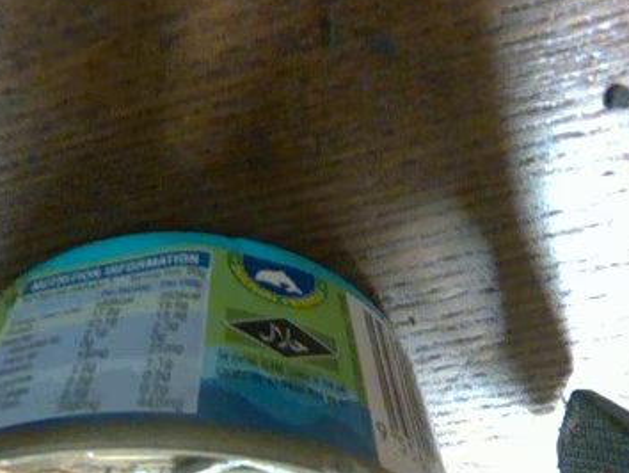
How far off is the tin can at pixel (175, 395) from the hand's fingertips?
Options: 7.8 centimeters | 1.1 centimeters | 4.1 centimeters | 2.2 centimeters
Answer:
4.1 centimeters
